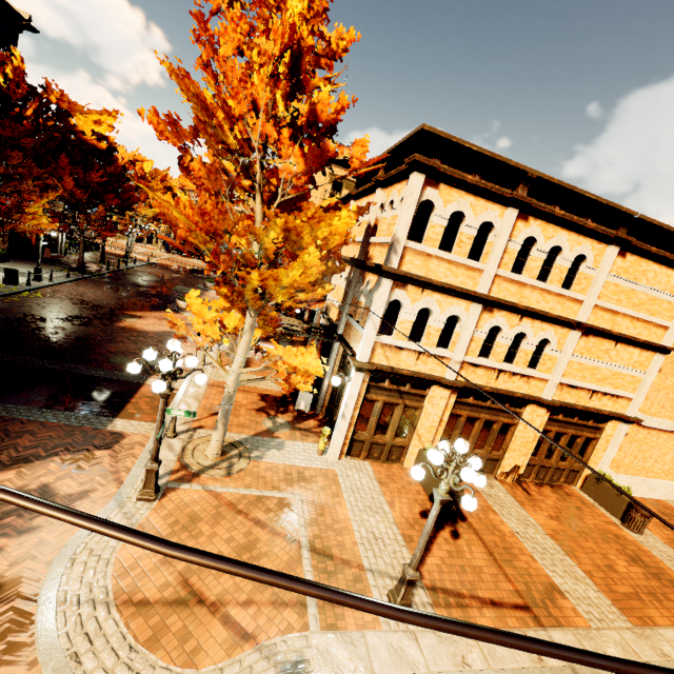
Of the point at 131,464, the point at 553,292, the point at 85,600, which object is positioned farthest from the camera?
the point at 553,292

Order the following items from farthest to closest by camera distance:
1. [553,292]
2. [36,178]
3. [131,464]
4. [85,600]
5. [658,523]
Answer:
[36,178] → [658,523] → [553,292] → [131,464] → [85,600]

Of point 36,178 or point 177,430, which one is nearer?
point 177,430

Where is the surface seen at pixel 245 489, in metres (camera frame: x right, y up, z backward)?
(-2.29, -3.83, -8.48)

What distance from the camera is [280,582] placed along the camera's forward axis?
1.19 metres

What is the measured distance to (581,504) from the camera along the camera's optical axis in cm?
1229

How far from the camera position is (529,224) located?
32.4ft

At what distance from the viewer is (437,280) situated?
31.5ft

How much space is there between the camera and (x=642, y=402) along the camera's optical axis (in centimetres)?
1336

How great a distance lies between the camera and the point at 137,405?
1090cm

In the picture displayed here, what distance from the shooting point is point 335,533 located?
7941 mm

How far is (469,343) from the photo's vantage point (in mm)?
10625

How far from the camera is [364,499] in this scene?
9.32 meters

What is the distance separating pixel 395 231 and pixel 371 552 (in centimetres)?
797

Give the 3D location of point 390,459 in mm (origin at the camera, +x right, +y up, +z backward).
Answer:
(1817, -4192, -11516)

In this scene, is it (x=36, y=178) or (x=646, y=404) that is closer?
(x=646, y=404)

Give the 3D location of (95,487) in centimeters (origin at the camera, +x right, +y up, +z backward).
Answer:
(-538, -334, -750)

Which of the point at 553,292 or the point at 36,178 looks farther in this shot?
the point at 36,178

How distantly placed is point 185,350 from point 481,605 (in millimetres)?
14916

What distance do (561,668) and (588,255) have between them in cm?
1038

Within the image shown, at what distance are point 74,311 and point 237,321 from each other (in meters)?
13.7

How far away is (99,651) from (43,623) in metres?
0.95

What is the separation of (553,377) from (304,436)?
873 centimetres
